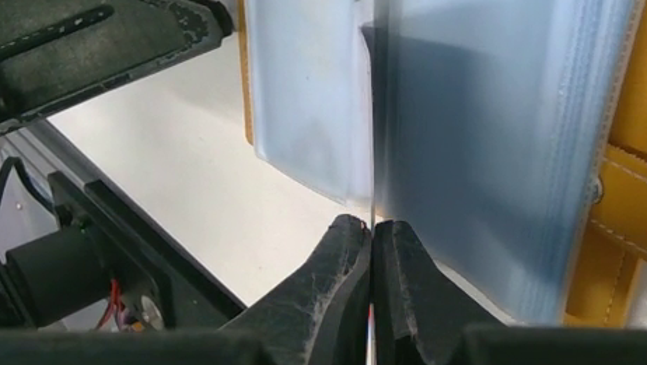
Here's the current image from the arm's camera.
**How far from the camera would you say the surface at 394,13 is in centimetres? Just the number.**
15.8

**Check if the surface at 244,204 is closer to camera than the surface at 639,31.**
No

**Estimate the distance between the camera and the surface at 139,116. Answer in centimetres. Just the number.**
36.0

**How far apart, point to point, are the surface at 639,31 and the surface at 4,79 in centimetres? Just the number.**
19.7

**quick q: the surface at 126,63 under 50 cm from the cam?**
Yes

